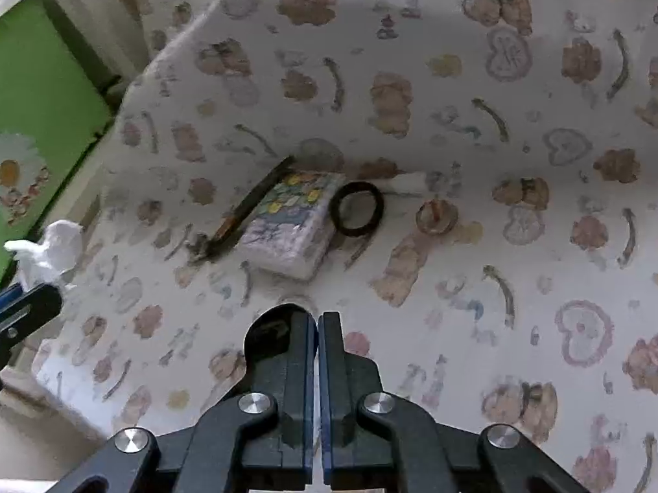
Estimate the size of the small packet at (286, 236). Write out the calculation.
Real span ≈ 7.3 cm
Edge pixels: (272, 271), (312, 172)
Span in pixels = √((312 - 272)² + (271 - 172)²) = 107 px
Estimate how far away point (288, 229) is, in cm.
24.8
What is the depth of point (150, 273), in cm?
32.6
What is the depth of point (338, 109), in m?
0.242
